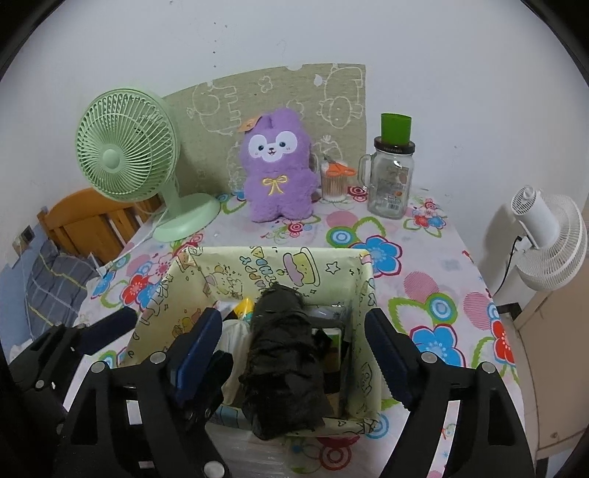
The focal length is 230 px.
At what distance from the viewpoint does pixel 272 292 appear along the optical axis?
16.7 centimetres

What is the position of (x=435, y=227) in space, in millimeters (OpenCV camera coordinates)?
(266, -46, 361)

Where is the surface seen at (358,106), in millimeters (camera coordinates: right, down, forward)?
(134, -297, 380)

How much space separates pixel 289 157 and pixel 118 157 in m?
0.29

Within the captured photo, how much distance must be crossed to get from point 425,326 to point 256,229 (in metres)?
0.32

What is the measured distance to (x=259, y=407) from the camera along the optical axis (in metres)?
0.09

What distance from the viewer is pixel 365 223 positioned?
38.8 centimetres

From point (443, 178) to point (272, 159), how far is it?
41.6 cm

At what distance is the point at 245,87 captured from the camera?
37.1cm

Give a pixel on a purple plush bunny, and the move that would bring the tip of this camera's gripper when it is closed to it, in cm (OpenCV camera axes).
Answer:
(279,168), offset (-2.4, -18.0, 24.5)

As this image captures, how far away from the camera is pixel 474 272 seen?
0.27 meters

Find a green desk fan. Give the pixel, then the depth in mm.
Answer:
[128,155], 255 mm

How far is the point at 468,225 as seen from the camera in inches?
20.55

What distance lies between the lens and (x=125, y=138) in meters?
0.24

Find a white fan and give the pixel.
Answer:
(548,242)

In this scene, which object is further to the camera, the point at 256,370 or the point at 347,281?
the point at 347,281

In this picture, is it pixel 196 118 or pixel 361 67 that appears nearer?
pixel 361 67

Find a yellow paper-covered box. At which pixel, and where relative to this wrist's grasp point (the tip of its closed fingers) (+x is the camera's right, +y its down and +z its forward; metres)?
(279, 264), offset (-0.014, -0.024, 0.091)

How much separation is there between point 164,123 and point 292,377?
356 mm

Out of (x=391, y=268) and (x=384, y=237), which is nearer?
(x=391, y=268)

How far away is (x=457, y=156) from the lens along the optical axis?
15.90 inches
